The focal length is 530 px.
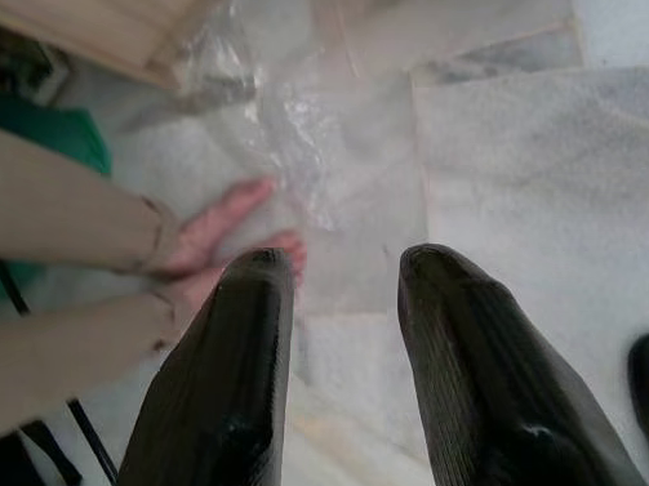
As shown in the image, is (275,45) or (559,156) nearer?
(559,156)

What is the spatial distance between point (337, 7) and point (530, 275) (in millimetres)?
451

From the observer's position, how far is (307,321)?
762mm

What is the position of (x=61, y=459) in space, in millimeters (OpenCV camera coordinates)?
(-472, 389, 940)

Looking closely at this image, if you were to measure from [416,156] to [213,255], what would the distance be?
32.3 cm

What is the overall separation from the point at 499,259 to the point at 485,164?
119 millimetres

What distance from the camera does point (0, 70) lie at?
904mm

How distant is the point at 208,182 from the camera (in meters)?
0.835

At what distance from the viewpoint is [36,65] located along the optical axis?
933mm

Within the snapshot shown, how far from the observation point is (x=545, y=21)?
24.83 inches

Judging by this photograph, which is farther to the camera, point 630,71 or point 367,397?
point 367,397

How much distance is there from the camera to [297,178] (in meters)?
0.765

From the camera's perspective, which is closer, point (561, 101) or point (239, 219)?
point (561, 101)

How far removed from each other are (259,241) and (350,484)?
36.4 cm

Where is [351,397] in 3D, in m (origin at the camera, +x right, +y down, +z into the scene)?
(0.037, 0.214, 0.736)

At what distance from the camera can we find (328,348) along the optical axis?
749 mm

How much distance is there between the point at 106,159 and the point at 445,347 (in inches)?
36.99

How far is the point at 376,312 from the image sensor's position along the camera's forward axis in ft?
2.356

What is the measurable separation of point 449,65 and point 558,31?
129mm

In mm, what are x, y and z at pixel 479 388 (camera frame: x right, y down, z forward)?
(18, 17, 63)

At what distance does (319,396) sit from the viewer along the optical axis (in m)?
0.755
